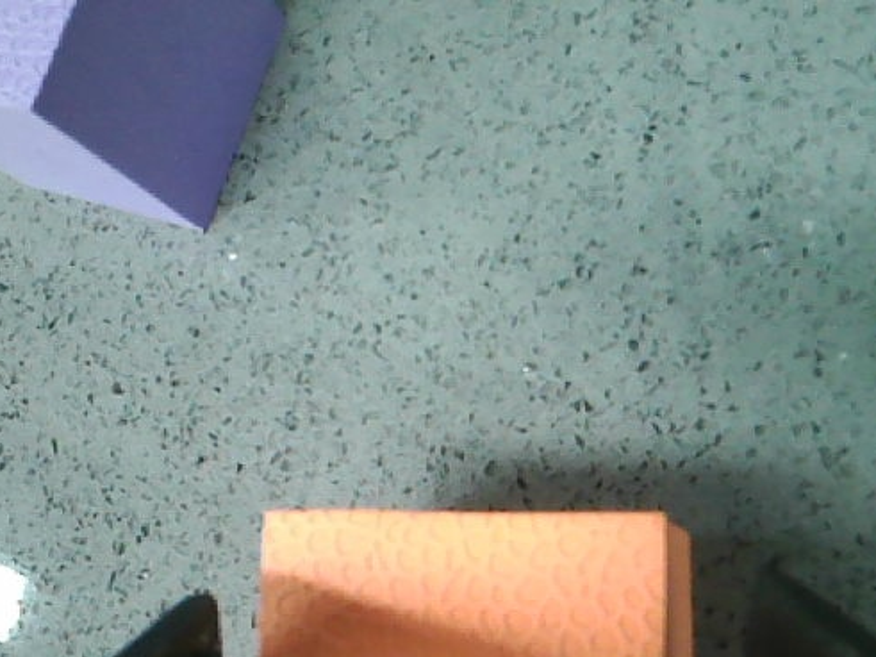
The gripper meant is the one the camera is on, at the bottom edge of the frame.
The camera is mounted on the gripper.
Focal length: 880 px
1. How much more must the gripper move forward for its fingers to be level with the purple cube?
approx. 3.6 in
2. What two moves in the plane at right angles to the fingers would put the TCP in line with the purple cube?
left: 3.0 in, then up: 2.6 in
